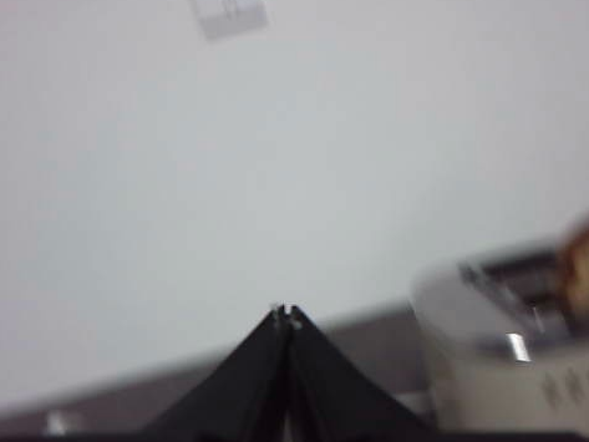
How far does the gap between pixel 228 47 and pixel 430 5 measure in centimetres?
28.3

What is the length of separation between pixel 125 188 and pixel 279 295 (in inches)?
10.80

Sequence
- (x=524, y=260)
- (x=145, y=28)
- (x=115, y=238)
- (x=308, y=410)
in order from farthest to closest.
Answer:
(x=115, y=238) → (x=145, y=28) → (x=524, y=260) → (x=308, y=410)

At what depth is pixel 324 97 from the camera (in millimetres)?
796

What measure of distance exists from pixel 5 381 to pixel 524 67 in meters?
0.886

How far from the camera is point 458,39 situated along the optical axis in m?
0.786

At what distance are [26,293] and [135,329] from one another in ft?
0.542

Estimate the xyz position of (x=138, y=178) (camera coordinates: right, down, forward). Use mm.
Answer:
(-222, -61, 803)

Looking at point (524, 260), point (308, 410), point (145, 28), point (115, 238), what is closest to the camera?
point (308, 410)

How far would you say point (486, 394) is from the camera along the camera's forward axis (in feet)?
1.135

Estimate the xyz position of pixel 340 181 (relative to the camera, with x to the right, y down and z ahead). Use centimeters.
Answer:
(6.7, -5.8, 82.0)

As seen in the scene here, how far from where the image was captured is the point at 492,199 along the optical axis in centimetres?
84.0

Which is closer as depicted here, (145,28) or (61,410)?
(145,28)

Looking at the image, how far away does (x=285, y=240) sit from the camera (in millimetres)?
832

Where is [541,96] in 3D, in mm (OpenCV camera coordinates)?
(349, -177, 807)

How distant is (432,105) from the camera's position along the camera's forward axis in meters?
0.804

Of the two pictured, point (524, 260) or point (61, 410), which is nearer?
point (524, 260)

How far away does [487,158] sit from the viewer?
82.5 cm

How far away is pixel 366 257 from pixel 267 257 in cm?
14.9

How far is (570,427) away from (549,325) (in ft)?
0.195

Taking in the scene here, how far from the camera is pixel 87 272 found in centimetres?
82.4

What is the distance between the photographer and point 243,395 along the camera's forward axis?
90 millimetres

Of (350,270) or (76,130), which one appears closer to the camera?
(76,130)
